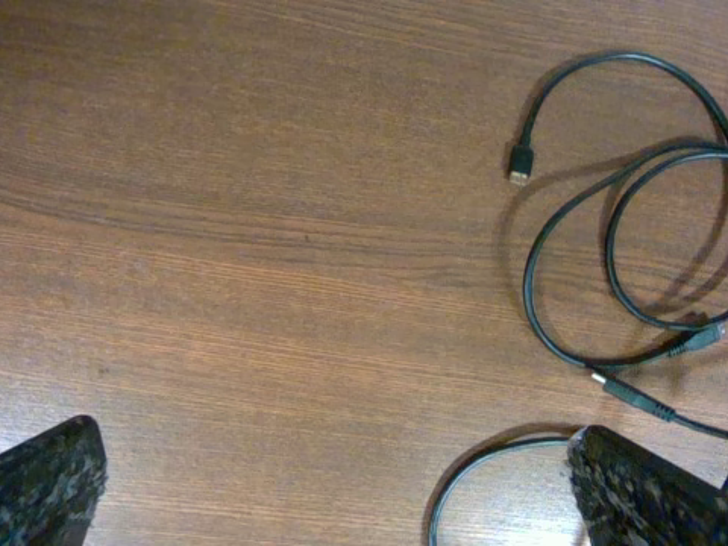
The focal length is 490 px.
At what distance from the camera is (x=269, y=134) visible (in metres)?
0.344

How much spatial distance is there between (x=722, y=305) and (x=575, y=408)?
0.443ft

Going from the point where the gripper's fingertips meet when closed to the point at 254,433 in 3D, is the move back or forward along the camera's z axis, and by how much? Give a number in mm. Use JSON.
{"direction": "forward", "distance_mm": 232}

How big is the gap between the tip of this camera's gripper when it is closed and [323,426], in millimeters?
247

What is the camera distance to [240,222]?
33.7 centimetres

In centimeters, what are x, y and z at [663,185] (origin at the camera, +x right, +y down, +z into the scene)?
(22.1, -6.4, 36.7)

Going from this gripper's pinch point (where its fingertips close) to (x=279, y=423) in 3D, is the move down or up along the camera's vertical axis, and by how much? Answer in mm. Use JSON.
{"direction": "down", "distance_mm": 67}

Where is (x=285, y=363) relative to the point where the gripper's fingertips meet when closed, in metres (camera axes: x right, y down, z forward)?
(-0.049, 0.027, 0.237)

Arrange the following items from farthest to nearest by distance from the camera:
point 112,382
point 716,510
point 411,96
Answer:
point 411,96, point 112,382, point 716,510

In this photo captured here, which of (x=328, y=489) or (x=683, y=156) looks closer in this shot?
(x=328, y=489)

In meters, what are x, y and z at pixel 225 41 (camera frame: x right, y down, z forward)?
(-0.099, -0.165, 0.347)

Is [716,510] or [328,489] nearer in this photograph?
[716,510]

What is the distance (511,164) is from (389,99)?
100mm

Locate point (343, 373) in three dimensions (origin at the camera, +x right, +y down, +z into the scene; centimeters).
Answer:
(-1.4, 6.9, 33.5)

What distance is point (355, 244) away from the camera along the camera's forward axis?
1.126 ft

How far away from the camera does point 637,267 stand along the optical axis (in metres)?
0.360

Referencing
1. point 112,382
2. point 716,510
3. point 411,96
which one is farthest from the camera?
point 411,96

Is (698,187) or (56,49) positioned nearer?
(56,49)

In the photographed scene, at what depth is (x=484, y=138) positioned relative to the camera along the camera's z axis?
1.175ft

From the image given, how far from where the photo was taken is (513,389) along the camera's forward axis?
34.5 cm

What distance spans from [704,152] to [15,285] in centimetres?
49.5

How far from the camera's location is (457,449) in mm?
338

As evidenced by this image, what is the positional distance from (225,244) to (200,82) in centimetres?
11.7

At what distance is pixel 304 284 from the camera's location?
0.338 m

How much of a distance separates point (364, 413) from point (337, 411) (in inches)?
0.73

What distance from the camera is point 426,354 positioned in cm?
34.1

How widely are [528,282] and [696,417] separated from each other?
0.156 metres
